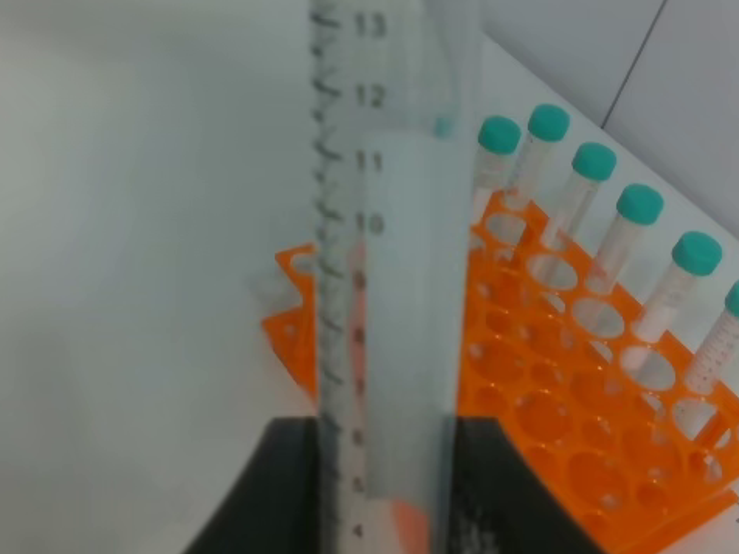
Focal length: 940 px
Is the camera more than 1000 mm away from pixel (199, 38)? no
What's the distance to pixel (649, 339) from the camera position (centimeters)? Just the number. 49.7
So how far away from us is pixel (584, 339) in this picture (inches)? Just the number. 19.7
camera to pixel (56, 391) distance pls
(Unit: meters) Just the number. 0.447
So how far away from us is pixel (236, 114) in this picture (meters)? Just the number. 0.630
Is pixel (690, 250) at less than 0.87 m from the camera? yes
